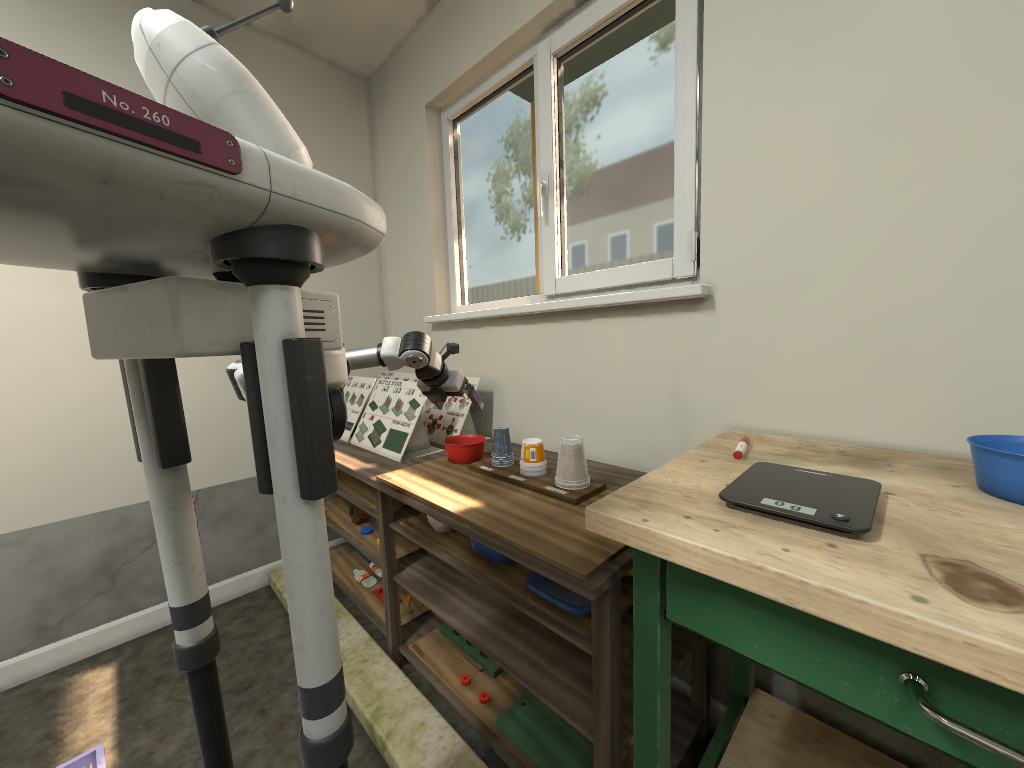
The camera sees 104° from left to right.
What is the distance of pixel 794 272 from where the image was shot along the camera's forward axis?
920 mm

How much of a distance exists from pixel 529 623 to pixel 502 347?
0.98 m

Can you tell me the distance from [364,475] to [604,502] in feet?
2.99

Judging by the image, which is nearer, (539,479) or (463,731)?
(539,479)

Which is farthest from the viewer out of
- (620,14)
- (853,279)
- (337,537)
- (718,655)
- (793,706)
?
(337,537)

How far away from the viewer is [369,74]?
214.5cm

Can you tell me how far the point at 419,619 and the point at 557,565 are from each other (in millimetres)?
1109

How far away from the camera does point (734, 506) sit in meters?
0.58

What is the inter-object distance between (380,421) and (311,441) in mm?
1236

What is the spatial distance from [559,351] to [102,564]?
195.7 centimetres

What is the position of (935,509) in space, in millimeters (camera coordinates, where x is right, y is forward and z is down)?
(587, 553, 174)

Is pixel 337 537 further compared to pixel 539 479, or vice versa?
pixel 337 537

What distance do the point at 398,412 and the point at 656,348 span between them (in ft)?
3.16

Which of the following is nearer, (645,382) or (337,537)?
(645,382)

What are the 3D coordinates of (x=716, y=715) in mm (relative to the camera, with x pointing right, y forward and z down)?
(588, 1145, 952)

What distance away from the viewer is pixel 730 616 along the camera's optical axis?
1.709ft

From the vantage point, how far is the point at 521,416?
1606 millimetres

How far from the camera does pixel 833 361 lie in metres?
0.89

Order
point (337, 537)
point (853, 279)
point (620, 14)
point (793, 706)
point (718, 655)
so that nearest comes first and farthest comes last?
point (853, 279) < point (793, 706) < point (718, 655) < point (620, 14) < point (337, 537)

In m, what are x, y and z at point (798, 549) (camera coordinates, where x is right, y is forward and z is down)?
(0.334, 0.465, 0.193)

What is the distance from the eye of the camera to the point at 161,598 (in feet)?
5.54

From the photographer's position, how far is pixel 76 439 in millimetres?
1492

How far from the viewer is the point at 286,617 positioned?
67.69 inches
